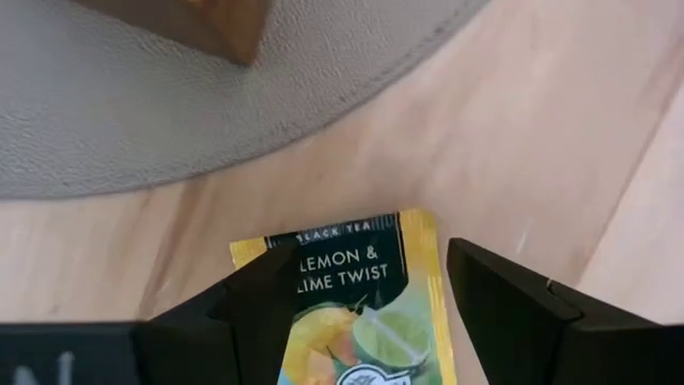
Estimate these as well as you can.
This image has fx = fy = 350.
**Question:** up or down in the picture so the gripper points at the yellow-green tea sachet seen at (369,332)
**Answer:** Down

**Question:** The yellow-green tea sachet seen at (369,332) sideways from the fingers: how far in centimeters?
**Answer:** Left by 0.2 cm

